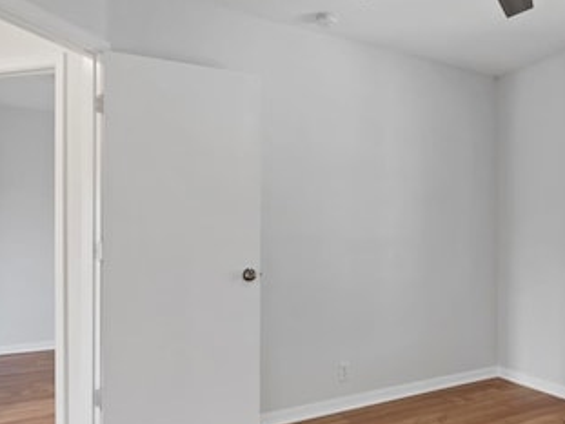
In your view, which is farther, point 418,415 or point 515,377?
point 515,377

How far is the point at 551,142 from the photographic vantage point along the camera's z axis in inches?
136

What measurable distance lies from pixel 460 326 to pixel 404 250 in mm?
865

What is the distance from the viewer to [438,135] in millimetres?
3800

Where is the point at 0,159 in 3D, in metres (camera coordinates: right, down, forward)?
(-2.91, -0.54, 6.07)

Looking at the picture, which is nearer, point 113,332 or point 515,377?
point 113,332

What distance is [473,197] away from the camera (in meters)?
3.90

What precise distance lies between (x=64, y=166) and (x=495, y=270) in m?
3.28

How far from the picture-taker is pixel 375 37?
11.3ft

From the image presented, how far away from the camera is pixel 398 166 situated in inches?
144

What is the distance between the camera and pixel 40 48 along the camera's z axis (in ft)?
10.9

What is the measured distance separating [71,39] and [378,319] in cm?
254

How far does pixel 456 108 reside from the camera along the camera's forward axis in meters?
3.88

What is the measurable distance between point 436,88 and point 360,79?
73cm

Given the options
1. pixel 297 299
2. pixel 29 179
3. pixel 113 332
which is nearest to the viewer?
pixel 113 332

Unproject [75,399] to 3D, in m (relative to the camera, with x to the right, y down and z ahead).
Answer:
(-1.11, 1.06, 2.97)

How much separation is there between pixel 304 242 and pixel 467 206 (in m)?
1.53

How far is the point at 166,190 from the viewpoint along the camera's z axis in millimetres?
2899

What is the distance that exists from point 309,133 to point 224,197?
0.80 metres

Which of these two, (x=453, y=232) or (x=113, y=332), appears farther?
(x=453, y=232)

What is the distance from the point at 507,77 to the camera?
154 inches

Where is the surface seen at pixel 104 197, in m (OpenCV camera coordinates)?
(-0.89, -0.07, 2.82)

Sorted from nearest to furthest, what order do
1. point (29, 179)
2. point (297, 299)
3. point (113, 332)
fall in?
point (113, 332) → point (297, 299) → point (29, 179)
